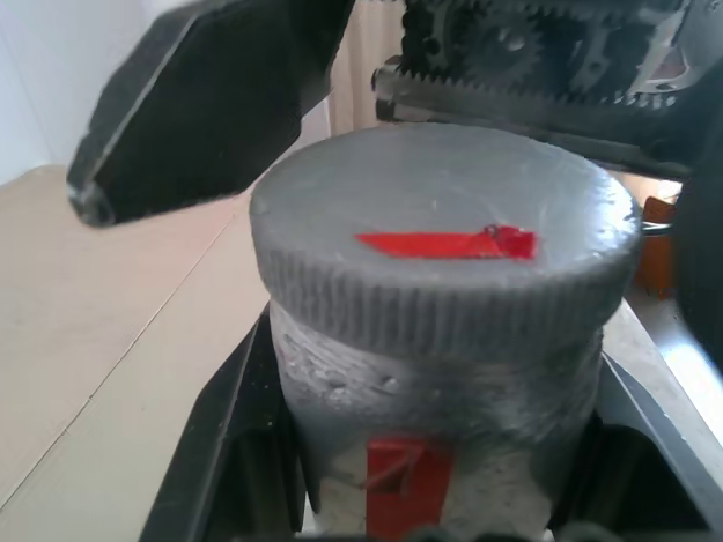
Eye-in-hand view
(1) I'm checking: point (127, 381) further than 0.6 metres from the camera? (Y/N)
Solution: N
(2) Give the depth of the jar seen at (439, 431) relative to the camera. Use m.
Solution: roughly 0.055 metres
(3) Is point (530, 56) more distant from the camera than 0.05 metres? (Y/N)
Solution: Y
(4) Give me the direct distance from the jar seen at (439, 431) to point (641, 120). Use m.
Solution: roughly 0.068 metres
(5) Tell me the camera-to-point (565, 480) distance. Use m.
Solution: roughly 0.065 metres
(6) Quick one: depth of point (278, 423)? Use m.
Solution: roughly 0.060 metres
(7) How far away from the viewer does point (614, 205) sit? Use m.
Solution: roughly 0.060 metres
